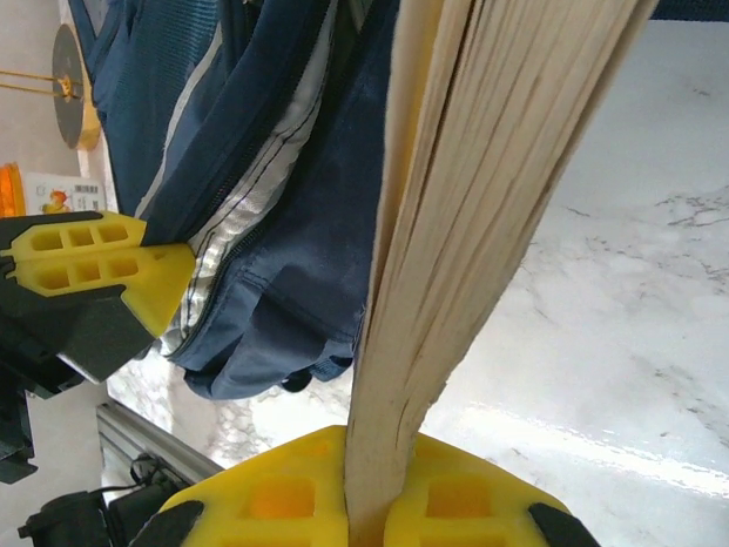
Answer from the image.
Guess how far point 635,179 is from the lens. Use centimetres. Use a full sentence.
Relative to the camera, point 635,179 sits at a depth of 16.7cm.
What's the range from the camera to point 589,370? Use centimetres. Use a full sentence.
The range from the camera to point 589,370 is 18.6cm.
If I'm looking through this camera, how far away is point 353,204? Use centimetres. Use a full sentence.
Point 353,204 is at a depth of 20.2cm.
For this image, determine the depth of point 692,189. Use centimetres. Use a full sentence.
From the viewpoint of this photo, point 692,189 is 15.6cm away.
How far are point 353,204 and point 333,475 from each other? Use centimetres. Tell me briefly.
Straight-line distance, point 353,204 to point 333,475: 14.4cm.
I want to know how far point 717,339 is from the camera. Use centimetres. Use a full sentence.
The camera sees point 717,339 at a depth of 15.5cm.
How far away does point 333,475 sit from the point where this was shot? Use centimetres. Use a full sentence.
In camera coordinates, point 333,475 has a depth of 7.2cm.
